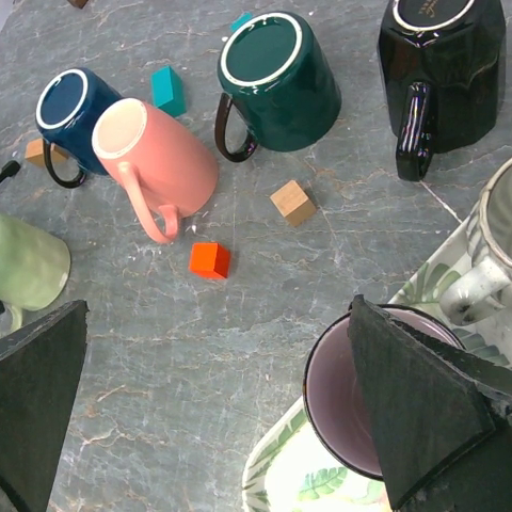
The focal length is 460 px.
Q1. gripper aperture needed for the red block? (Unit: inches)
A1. 1.4

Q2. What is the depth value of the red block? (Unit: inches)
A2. 15.5

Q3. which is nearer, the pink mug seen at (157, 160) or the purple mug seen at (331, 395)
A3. purple mug

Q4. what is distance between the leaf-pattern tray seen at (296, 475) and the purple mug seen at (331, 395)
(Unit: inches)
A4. 3.8

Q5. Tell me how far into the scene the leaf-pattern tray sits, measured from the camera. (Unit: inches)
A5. 12.9

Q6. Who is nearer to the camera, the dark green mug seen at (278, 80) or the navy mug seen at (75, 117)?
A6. dark green mug

